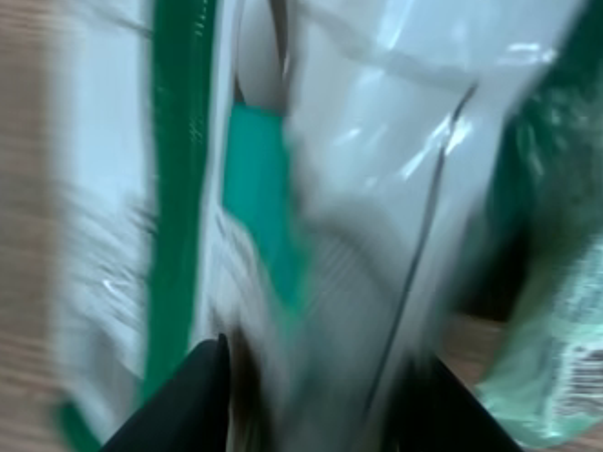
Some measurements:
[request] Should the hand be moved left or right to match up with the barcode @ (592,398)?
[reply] right
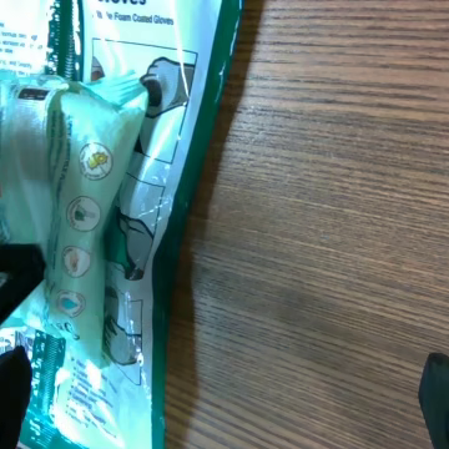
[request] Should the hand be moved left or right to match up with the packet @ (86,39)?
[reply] left
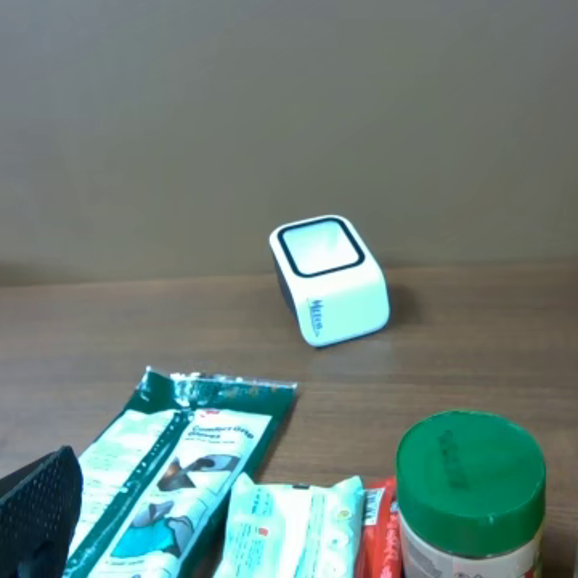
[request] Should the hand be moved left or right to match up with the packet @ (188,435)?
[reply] left
